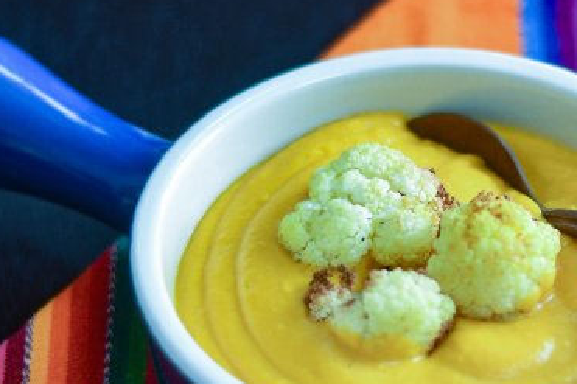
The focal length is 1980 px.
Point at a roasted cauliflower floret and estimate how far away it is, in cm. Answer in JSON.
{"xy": [374, 215], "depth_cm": 44.5}
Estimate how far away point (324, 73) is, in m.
0.480
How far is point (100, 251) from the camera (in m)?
0.529
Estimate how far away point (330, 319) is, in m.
0.428
